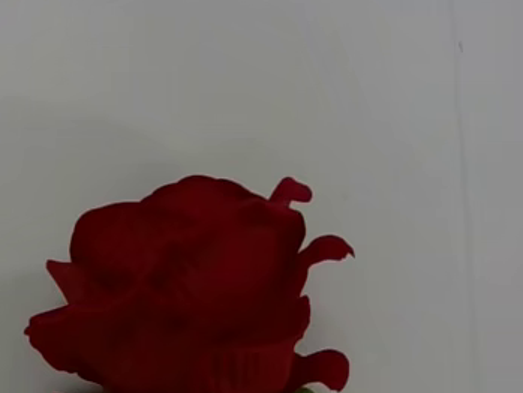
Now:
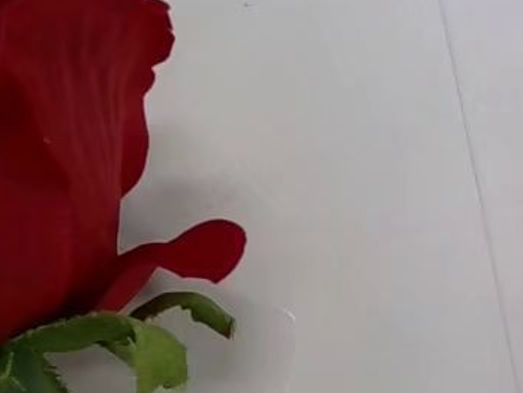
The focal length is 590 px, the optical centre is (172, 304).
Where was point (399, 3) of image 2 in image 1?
[439, 208]
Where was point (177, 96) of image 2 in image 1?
hidden
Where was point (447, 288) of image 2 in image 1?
out of view
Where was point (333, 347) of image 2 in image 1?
out of view
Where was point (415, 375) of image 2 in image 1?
out of view
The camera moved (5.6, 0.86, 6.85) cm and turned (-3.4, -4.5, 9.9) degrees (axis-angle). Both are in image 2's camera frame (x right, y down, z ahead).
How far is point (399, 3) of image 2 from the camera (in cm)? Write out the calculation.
In image 1: (439, 208)
Lens distortion: small
With the camera's turn undone = (439, 208) rotated by (3.4, 4.5, -9.9) degrees = (476, 116)
Disparity in y = 116 − 3 = 113 px
Pixels from centre = 116 − 304 = -188 px
Depth = (focal length × move down − pixels from centre × move ahead) ÷ disparity = (590 × 0.86 − (-188) × 6.85) ÷ 113 = (507.4 − (-1287.8)) ÷ 113 = 1795.2 ÷ 113 = 15.9 cm
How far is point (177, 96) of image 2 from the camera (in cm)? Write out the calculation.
In image 1: hidden, so can't triangulate
Estimated depth ≈ 14.4 cm
